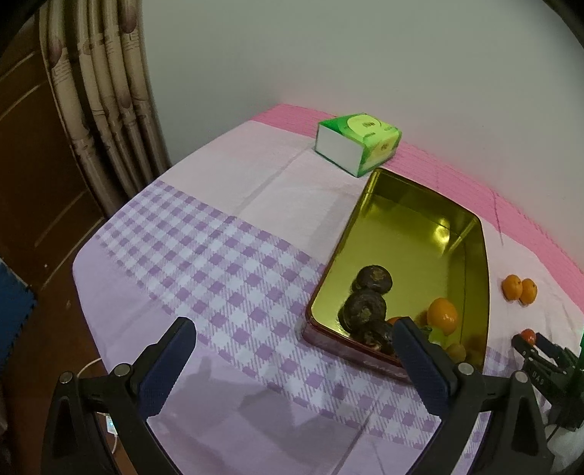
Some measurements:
> Pixel (385, 345) is how far from the camera? Use inches. Digits only.
6
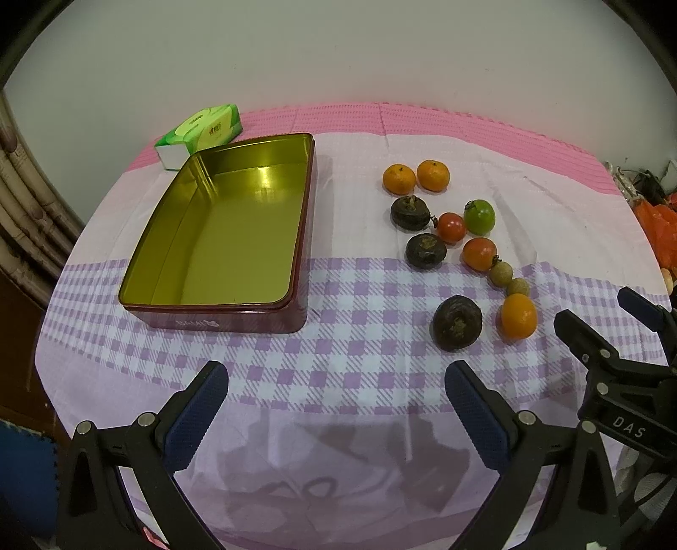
> Pixel (554, 355) is how far from the camera? Use inches. Digits only.
7
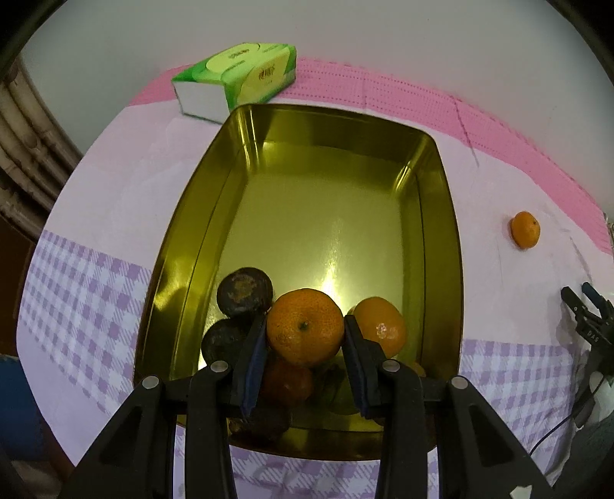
> Pixel (434, 156) is how far from the camera? Use inches. Digits only.
6
